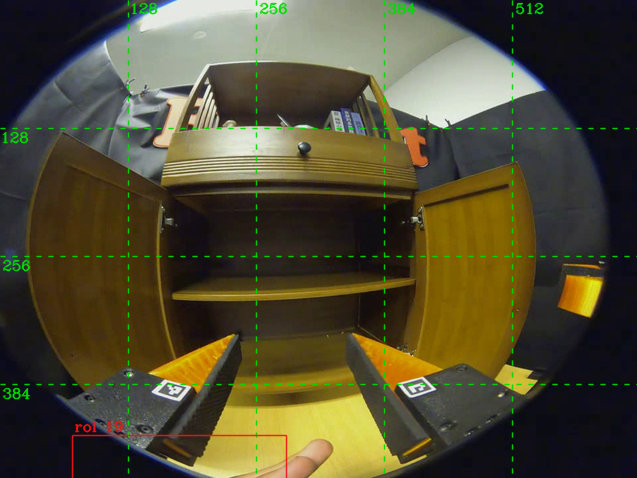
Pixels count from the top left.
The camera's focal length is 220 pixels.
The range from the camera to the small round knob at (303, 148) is 361 mm.
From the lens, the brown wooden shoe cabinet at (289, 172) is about 366 mm away.
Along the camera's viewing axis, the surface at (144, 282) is 241 mm out.
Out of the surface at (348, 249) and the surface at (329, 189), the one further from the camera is the surface at (348, 249).
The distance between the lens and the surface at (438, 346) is 352 mm.
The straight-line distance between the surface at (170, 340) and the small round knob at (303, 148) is 482 mm.
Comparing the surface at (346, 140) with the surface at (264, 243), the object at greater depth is the surface at (264, 243).
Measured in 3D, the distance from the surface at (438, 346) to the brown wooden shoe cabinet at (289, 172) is 509 mm.
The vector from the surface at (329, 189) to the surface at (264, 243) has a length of 382 mm.
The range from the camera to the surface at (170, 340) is 279 mm.
